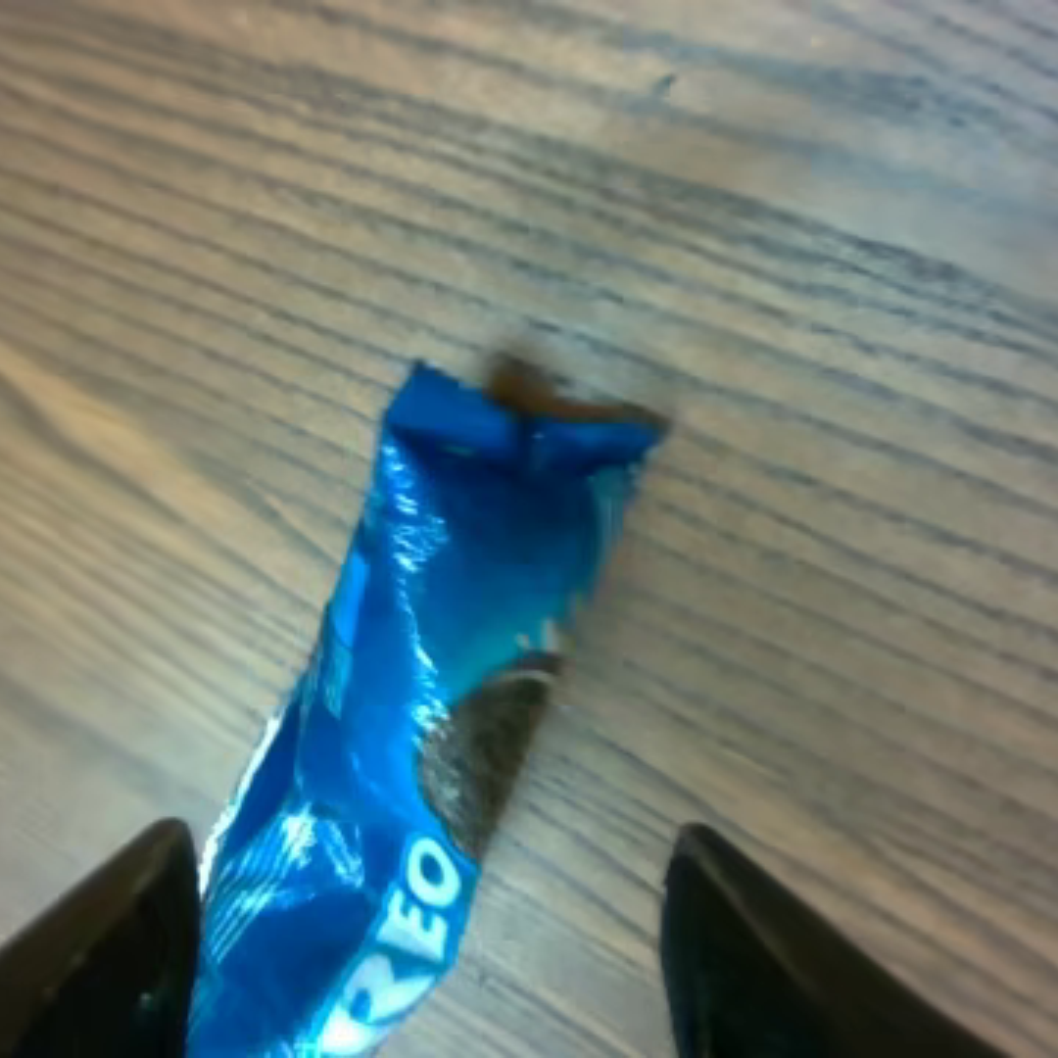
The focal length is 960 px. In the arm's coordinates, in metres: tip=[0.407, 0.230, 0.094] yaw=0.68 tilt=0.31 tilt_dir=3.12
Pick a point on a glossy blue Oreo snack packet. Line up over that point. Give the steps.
Glossy blue Oreo snack packet: at (339, 871)
Where the gripper would land: (513, 673)
Error right in the image: about -0.025 m
Error up in the image: about -0.031 m
Image right, in the arm's axes = (cos(yaw), sin(yaw)) = (cos(0.68), sin(0.68)) = (0.778, 0.629)
Image up, in the arm's axes = (-sin(yaw), cos(yaw)) = (-0.629, 0.778)
Move = error right * image right + error up * image up = -0.025 * (0.778, 0.629) + (-0.031) * (-0.629, 0.778) = (0.000, -0.040) m
Goal = tip + move = (0.407, 0.230) + (0.000, -0.040) = (0.407, 0.190) m
Distance to move = sqrt(0.000^2 + (-0.040)^2) = 0.040 m
Lined up to begin with (within 0.02 m)? 0.040 >= 0.02, so no
